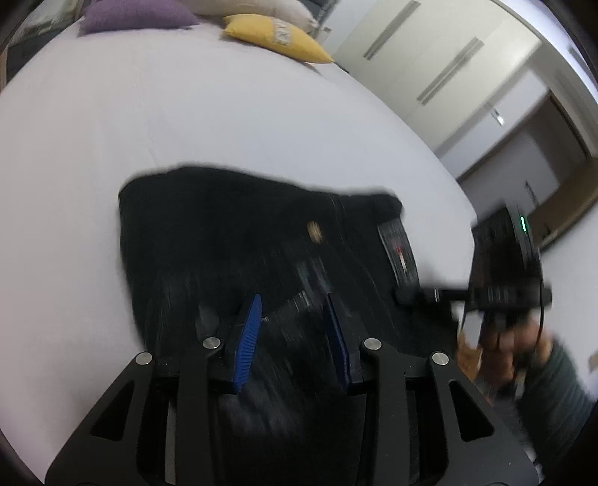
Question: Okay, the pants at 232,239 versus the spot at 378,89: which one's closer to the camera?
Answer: The pants at 232,239.

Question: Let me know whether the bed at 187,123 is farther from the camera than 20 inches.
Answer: No.

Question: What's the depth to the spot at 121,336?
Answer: 3.5 inches.

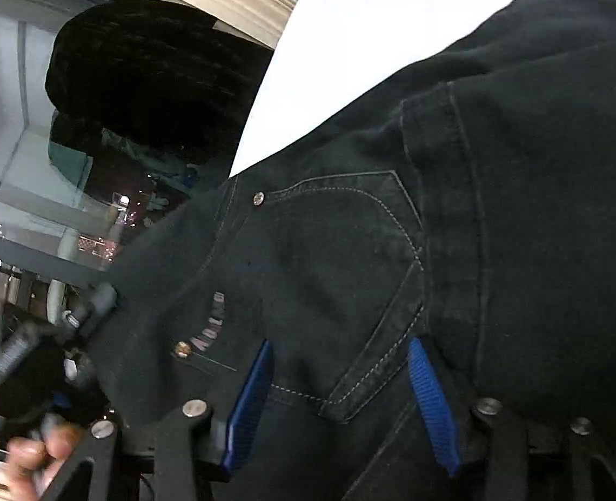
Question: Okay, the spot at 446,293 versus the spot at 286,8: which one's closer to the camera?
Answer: The spot at 446,293.

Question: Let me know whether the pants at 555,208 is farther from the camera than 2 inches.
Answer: Yes.

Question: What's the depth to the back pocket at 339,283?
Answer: 6.7 inches.

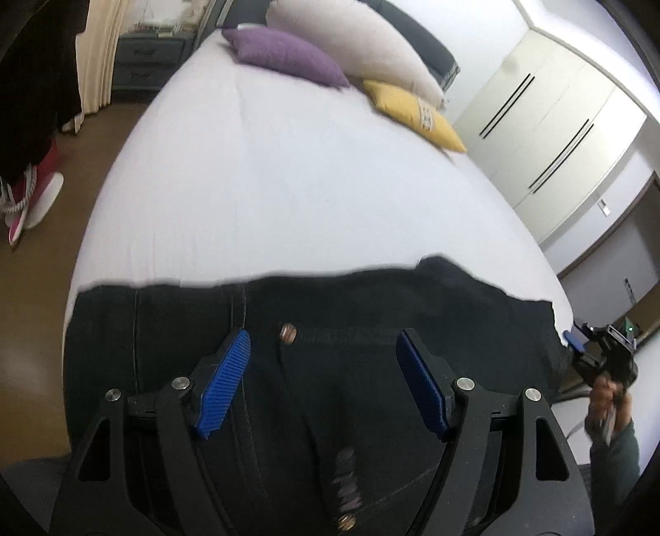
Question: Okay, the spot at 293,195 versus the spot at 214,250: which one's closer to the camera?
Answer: The spot at 214,250.

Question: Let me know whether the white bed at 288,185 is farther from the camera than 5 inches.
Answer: Yes.

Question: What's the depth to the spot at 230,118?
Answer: 12.5 inches.

